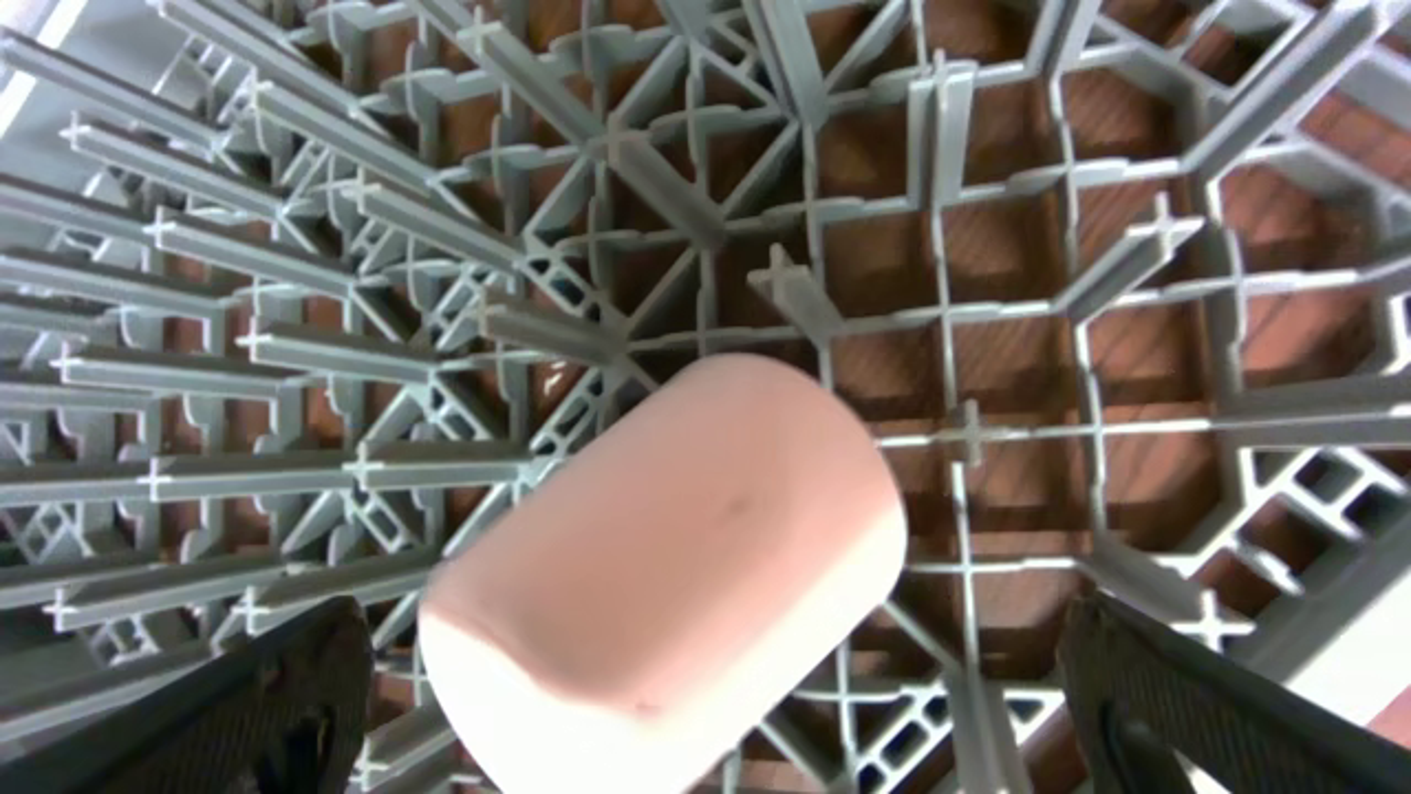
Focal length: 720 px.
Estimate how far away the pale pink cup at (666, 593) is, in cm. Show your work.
Physical size ≈ 9.9 cm
Endpoints: (470, 754), (864, 431)
Size in the image = √((864 - 470)² + (754 - 431)²) = 509 px
Distance = focal length × physical size / size in the image = 720 × 9.9 / 509 = 14.0 cm
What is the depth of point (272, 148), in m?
0.302
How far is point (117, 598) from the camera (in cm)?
22.5
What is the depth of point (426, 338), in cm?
27.4
